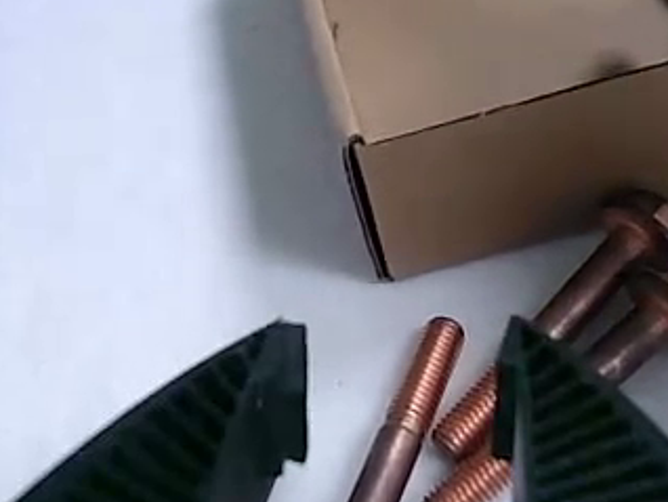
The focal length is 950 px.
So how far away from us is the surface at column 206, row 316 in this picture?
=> roughly 24.4 cm
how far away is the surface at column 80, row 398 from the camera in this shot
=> roughly 23.7 cm
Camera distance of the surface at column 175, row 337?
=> roughly 24.2 cm
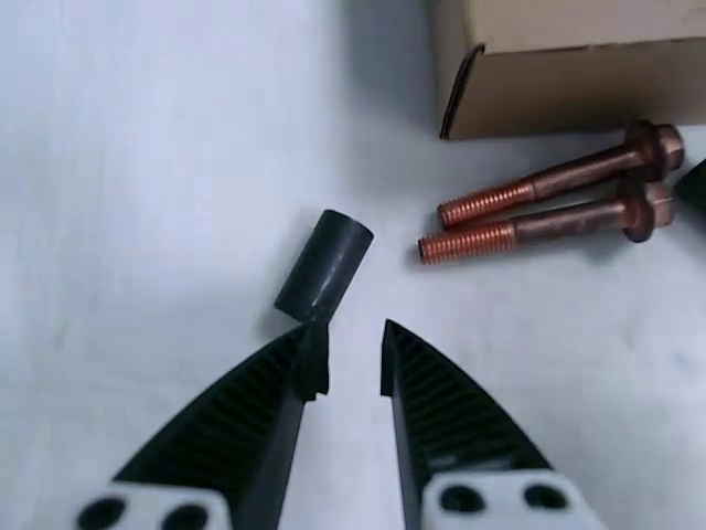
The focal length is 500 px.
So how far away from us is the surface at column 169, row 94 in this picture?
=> roughly 18.6 cm
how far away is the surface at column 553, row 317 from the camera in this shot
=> roughly 16.1 cm
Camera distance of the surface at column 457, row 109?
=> roughly 15.4 cm
